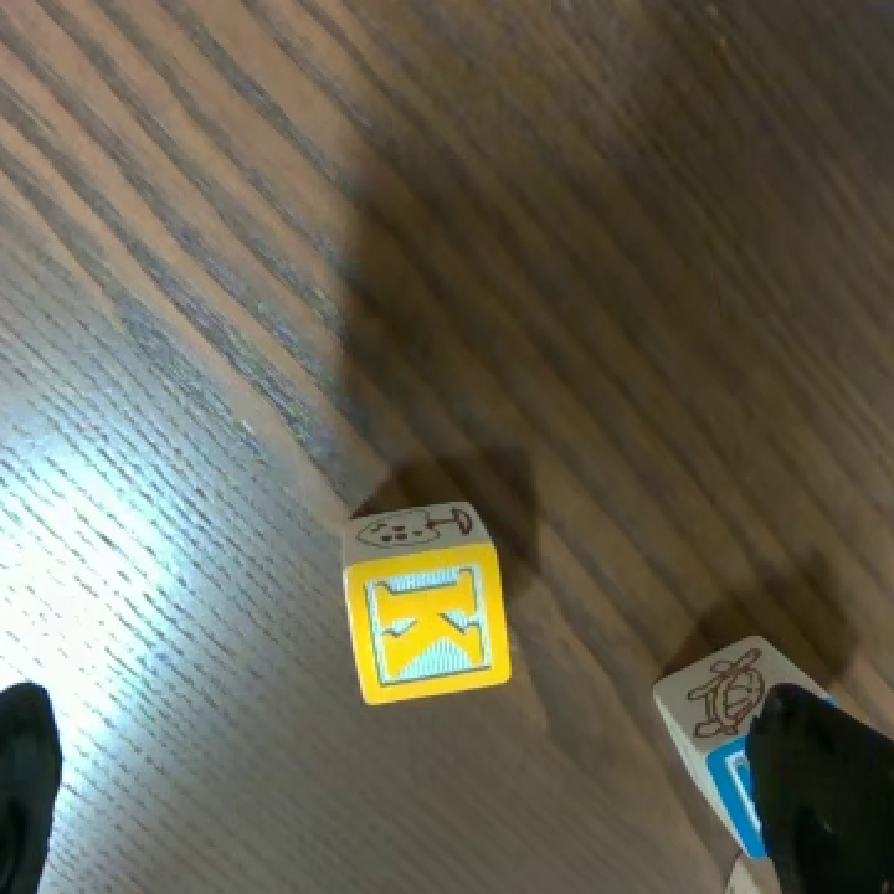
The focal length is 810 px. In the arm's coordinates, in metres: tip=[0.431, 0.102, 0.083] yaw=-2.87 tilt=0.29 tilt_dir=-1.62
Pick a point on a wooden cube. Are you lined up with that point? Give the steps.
Wooden cube: pixel (423, 579)
Where the gripper would land: (363, 569)
Gap right in the image ~ 0.012 m
Gap up in the image ~ -0.002 m
Image right, in the arm's axes = (cos(yaw), sin(yaw)) = (cos(-2.87), sin(-2.87)) = (-0.963, -0.268)
Image up, in the arm's axes = (-sin(yaw), cos(yaw)) = (0.268, -0.963)
Move = gap right * image right + gap up * image up = 0.012 * (-0.963, -0.268) + (-0.002) * (0.268, -0.963) = (-0.012, -0.001) m
Goal = tip + move = (0.431, 0.102) + (-0.012, -0.001) = (0.419, 0.101) m
Length of the move = sqrt((-0.012)**2 + (-0.001)**2) = 0.012 m
Lined up (within 0.02 m)? 0.012 < 0.02, so yes
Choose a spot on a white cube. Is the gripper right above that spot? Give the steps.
White cube: pixel (708, 696)
Where the gripper would land: (363, 569)
Gap right in the image ~ 0.080 m
Gap up in the image ~ -0.037 m
Image right, in the arm's axes = (cos(yaw), sin(yaw)) = (cos(-2.87), sin(-2.87)) = (-0.963, -0.268)
Image up, in the arm's axes = (-sin(yaw), cos(yaw)) = (0.268, -0.963)
Move = gap right * image right + gap up * image up = 0.080 * (-0.963, -0.268) + (-0.037) * (0.268, -0.963) = (-0.087, 0.014) m
Goal = tip + move = (0.431, 0.102) + (-0.087, 0.014) = (0.344, 0.116) m
Length of the move = sqrt((-0.087)**2 + 0.014**2) = 0.088 m
Lined up (within 0.02 m)? 0.088 >= 0.02, so no
